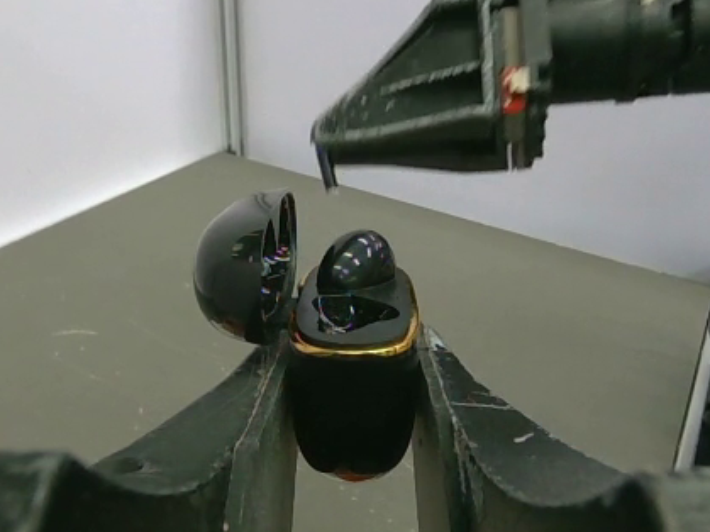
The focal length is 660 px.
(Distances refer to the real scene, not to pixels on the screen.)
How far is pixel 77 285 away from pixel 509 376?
442 mm

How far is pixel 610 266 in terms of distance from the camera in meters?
0.759

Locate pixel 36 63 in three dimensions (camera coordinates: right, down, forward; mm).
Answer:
(-368, -234, 753)

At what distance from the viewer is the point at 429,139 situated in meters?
0.282

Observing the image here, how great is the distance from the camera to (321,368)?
4.32 inches

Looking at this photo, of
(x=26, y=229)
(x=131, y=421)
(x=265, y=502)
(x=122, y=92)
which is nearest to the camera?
(x=265, y=502)

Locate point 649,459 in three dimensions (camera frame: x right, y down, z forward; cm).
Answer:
(22.4, 14.7, 50.3)

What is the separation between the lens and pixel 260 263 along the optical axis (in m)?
0.110

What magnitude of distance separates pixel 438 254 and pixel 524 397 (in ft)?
0.816

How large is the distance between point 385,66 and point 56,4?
0.617m

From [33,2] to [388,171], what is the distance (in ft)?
1.583

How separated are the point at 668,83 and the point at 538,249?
51.9 centimetres

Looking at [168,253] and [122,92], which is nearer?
[168,253]

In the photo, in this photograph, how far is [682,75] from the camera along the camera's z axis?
27.2cm

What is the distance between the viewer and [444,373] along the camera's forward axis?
0.371 ft

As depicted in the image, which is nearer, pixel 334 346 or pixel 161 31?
pixel 334 346

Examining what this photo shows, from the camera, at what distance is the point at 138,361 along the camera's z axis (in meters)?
0.580

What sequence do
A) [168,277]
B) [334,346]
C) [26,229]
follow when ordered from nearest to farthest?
[334,346], [168,277], [26,229]

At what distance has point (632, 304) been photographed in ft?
2.267

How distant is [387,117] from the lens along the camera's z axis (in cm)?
29.2

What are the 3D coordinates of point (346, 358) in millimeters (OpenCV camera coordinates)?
(-1, 15, 109)

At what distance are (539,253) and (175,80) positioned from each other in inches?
22.18

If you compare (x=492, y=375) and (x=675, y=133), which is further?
(x=675, y=133)
